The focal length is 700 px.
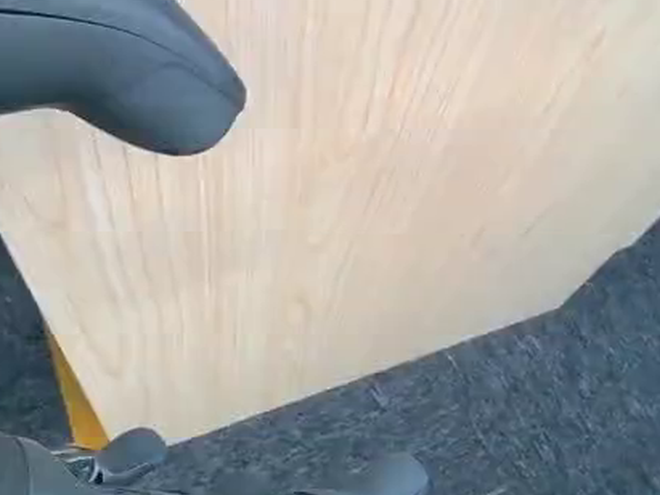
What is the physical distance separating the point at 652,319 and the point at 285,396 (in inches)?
19.32

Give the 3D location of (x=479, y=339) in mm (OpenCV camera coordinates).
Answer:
(176, 112, 857)

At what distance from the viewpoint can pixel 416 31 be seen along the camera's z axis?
1.095 feet

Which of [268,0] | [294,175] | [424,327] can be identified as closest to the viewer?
[268,0]

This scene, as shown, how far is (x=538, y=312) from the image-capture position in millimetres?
884

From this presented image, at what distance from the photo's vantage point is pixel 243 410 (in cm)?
72.1

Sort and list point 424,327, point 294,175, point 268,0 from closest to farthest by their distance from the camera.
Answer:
point 268,0
point 294,175
point 424,327

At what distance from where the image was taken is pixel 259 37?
291 millimetres

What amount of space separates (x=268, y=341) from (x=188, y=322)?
11.4cm

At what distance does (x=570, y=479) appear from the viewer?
31.33 inches

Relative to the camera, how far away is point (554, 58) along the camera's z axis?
407 mm

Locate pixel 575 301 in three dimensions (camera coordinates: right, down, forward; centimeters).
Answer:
(30.4, 6.9, 91.2)

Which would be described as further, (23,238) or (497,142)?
(497,142)

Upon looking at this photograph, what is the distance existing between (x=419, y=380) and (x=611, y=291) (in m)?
0.293

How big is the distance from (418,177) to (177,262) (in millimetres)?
162

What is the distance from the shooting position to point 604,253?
768 mm

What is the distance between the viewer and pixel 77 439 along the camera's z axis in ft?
2.413

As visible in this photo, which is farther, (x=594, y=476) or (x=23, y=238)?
(x=594, y=476)

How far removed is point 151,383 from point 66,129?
32.0 centimetres

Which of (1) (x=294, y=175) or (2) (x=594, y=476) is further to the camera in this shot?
(2) (x=594, y=476)

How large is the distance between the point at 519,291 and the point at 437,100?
0.423 metres

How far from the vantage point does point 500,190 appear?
0.525 metres

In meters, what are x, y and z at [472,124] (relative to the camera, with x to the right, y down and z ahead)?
(0.082, -0.072, 0.428)
